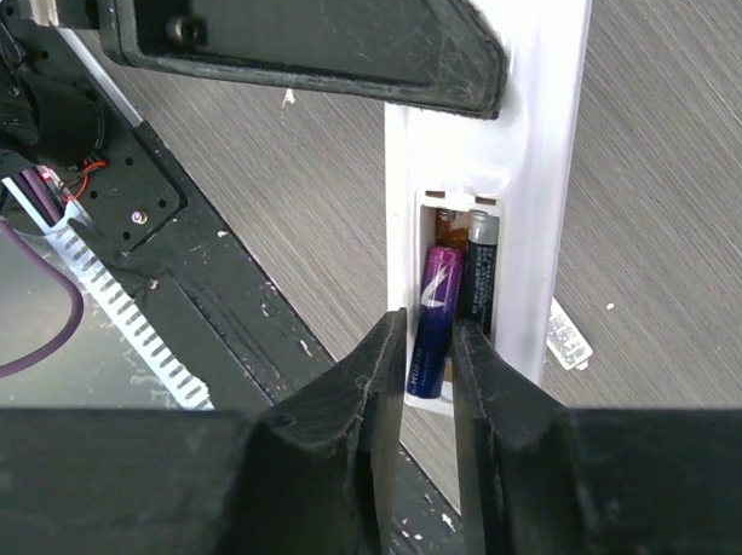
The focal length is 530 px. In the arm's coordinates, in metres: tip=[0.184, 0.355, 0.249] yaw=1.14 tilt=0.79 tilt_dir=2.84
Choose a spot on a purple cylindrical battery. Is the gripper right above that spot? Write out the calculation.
Purple cylindrical battery: pixel (443, 271)
Spot straight below the gripper: (426, 325)
Offset right in the image ≈ 0.005 m
Offset up in the image ≈ 0.016 m
Image right, in the arm's axes = (cos(yaw), sin(yaw)) = (cos(1.14), sin(1.14)) = (0.418, 0.909)
Image up, in the arm's axes = (-sin(yaw), cos(yaw)) = (-0.909, 0.418)
Move = offset right * image right + offset up * image up = 0.005 * (0.418, 0.909) + 0.016 * (-0.909, 0.418) = (-0.012, 0.011) m
Goal = tip + move = (0.184, 0.355) + (-0.012, 0.011) = (0.172, 0.366) m
Length of the move = sqrt((-0.012)^2 + 0.011^2) = 0.016 m
Lined up (within 0.02 m)? 0.016 < 0.02, so yes
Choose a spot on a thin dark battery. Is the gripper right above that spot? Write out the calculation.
Thin dark battery: pixel (482, 247)
Spot straight below the gripper: (426, 325)
Offset right in the image ≈ 0.016 m
Offset up in the image ≈ 0.023 m
Image right, in the arm's axes = (cos(yaw), sin(yaw)) = (cos(1.14), sin(1.14)) = (0.418, 0.909)
Image up, in the arm's axes = (-sin(yaw), cos(yaw)) = (-0.909, 0.418)
Move = offset right * image right + offset up * image up = 0.016 * (0.418, 0.909) + 0.023 * (-0.909, 0.418) = (-0.014, 0.024) m
Goal = tip + move = (0.184, 0.355) + (-0.014, 0.024) = (0.170, 0.379) m
Length of the move = sqrt((-0.014)^2 + 0.024^2) = 0.028 m
Lined up (within 0.02 m)? 0.028 >= 0.02, so no
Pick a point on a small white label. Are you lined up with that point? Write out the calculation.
Small white label: pixel (568, 344)
Spot straight below the gripper: (426, 325)
Offset right in the image ≈ 0.069 m
Offset up in the image ≈ -0.061 m
Image right, in the arm's axes = (cos(yaw), sin(yaw)) = (cos(1.14), sin(1.14)) = (0.418, 0.909)
Image up, in the arm's axes = (-sin(yaw), cos(yaw)) = (-0.909, 0.418)
Move = offset right * image right + offset up * image up = 0.069 * (0.418, 0.909) + (-0.061) * (-0.909, 0.418) = (0.084, 0.037) m
Goal = tip + move = (0.184, 0.355) + (0.084, 0.037) = (0.268, 0.392) m
Length of the move = sqrt(0.084^2 + 0.037^2) = 0.092 m
Lined up (within 0.02 m)? 0.092 >= 0.02, so no
